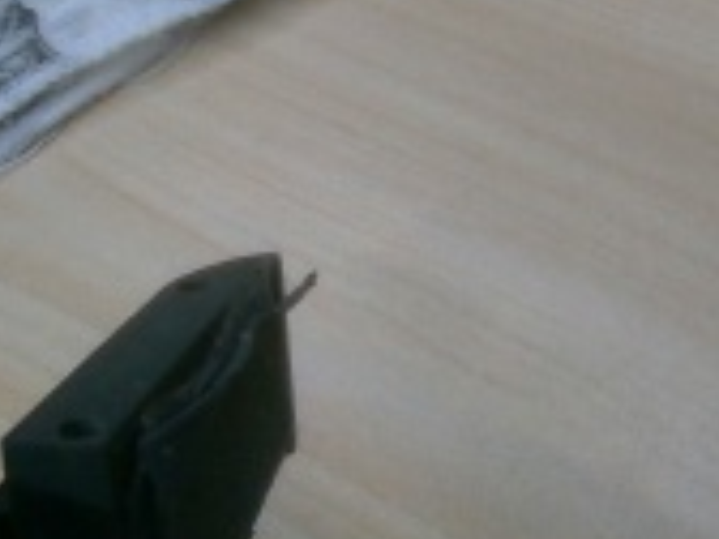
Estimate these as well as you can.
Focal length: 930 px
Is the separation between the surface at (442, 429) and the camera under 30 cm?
yes

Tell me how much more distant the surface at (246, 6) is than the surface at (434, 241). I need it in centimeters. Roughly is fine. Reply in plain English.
The front-to-back separation from the surface at (434, 241) back to the surface at (246, 6) is 3 cm.

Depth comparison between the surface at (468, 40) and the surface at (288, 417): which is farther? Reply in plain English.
Of the surface at (468, 40) and the surface at (288, 417), the one with the larger depth is the surface at (468, 40).

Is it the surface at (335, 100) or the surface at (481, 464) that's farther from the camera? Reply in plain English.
Looking at the surface at (335, 100) and the surface at (481, 464), the one further back is the surface at (335, 100).

